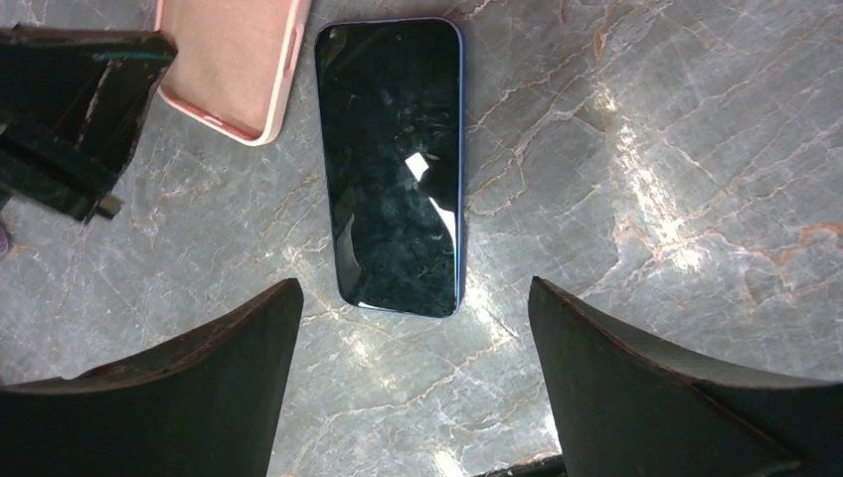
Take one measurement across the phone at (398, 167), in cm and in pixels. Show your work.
Real size ≈ 7.1 cm
Edges: (325, 169), (464, 167)
Size in pixels = √((464 - 325)² + (169 - 167)²) = 139 px
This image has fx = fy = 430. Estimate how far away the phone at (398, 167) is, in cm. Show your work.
Distance = focal length · real size / size in pixels = 430 · 7.1 / 139 = 22.0 cm
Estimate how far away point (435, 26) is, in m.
0.182
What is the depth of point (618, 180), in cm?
19.0
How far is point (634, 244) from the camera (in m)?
0.197
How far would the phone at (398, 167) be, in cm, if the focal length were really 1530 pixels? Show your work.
Distance = focal length · real size / size in pixels = 1530 · 7.1 / 139 = 78.2 cm
